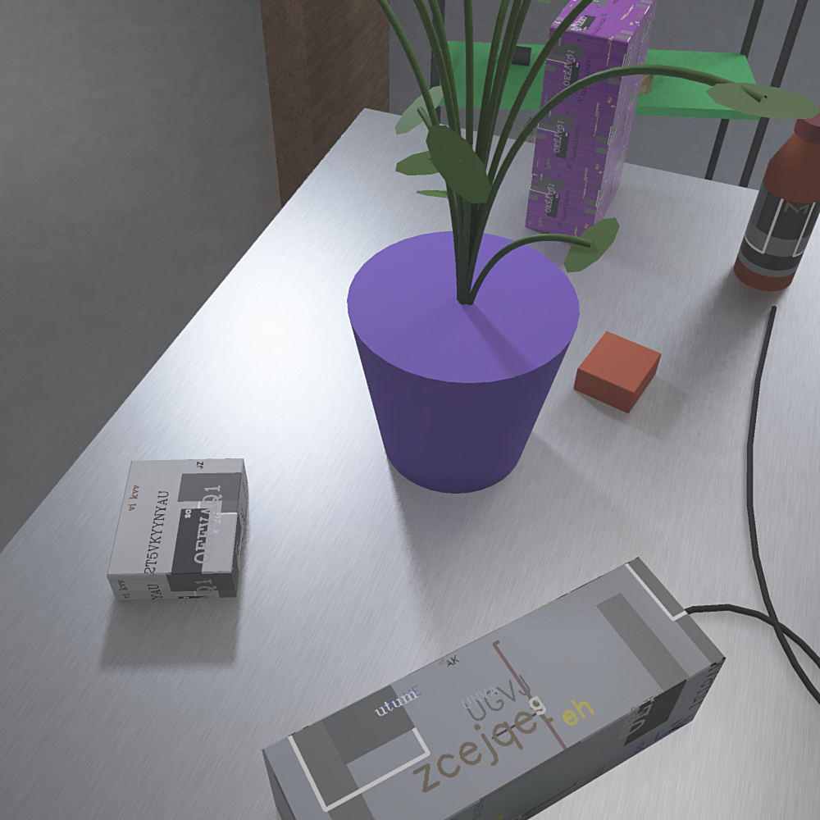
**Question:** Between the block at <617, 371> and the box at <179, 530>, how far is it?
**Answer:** approx. 0.322m

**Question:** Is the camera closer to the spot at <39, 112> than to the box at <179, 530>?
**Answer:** nope

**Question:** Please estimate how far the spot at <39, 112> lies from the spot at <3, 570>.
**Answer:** approx. 1.975m

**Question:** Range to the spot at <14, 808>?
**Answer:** approx. 0.476m

